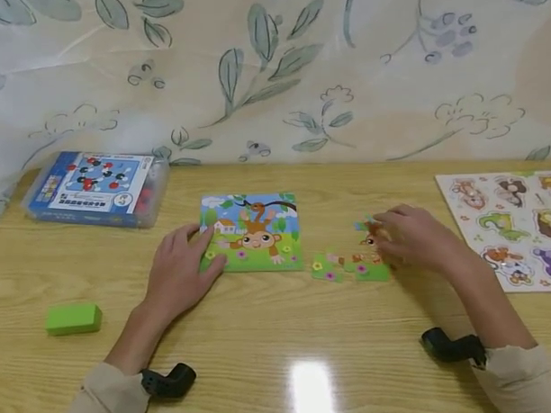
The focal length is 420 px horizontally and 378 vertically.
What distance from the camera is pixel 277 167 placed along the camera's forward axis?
2.386 feet

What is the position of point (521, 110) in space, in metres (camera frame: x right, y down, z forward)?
(0.372, -0.163, 0.662)

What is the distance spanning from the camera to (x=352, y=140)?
69.5 cm

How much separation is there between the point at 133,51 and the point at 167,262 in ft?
1.038

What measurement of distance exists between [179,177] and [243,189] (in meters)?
0.117

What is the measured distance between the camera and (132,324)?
0.504 metres

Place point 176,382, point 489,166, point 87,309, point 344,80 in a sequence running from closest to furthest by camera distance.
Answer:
point 176,382 < point 87,309 < point 344,80 < point 489,166

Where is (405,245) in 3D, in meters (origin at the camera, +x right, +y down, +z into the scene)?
(0.165, 0.054, 0.562)

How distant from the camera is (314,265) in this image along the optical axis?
60.3cm

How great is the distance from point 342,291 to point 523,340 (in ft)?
0.663

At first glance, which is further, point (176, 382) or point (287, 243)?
point (287, 243)

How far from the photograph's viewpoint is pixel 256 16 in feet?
1.595

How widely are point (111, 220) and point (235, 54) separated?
0.324 meters

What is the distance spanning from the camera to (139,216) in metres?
0.616

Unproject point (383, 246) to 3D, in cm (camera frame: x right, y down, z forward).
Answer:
(14.7, 6.0, 60.3)

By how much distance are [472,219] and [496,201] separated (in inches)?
2.49

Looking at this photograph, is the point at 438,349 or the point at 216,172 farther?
the point at 216,172

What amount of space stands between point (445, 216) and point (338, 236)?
6.55 inches

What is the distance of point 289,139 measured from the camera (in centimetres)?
68.3

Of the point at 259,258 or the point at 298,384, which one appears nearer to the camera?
the point at 298,384

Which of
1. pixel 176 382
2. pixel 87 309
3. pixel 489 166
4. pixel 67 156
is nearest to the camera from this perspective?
pixel 176 382

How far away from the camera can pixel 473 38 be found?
55.1 cm

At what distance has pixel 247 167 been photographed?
0.729 m
